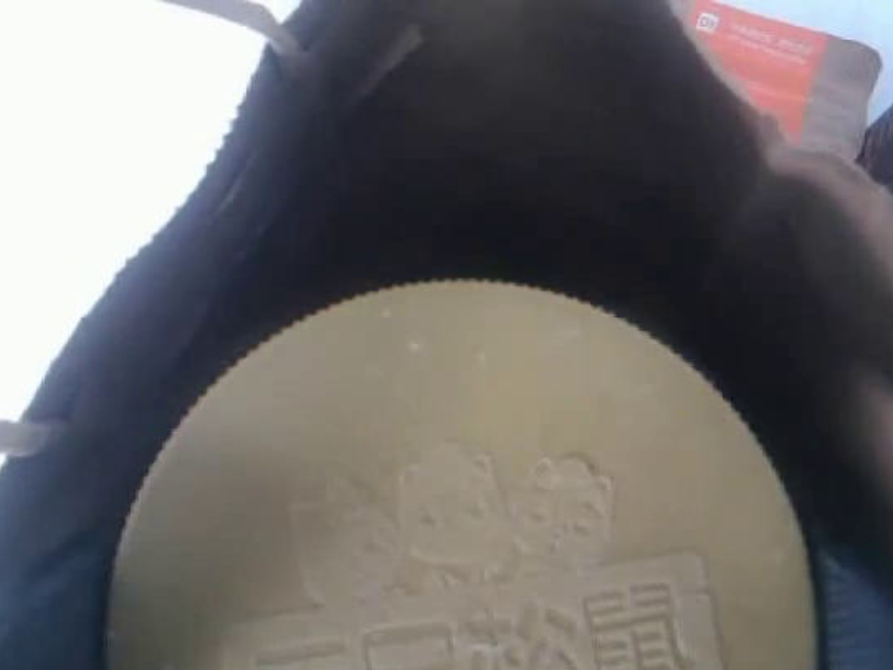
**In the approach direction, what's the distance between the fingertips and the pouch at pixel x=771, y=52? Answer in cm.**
Roughly 32.6 centimetres ahead of the tips.

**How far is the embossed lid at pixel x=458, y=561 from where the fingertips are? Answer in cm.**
Around 1.8 centimetres to the embossed lid at pixel x=458, y=561.

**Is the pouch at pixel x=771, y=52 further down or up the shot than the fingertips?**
The pouch at pixel x=771, y=52 is further up in the shot.

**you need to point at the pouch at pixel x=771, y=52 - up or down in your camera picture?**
Shift up, then it points at the pouch at pixel x=771, y=52.

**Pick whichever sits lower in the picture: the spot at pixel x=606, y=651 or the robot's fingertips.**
In the picture, the spot at pixel x=606, y=651 appears lower than the robot's fingertips.

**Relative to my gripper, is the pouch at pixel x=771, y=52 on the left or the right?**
Right!

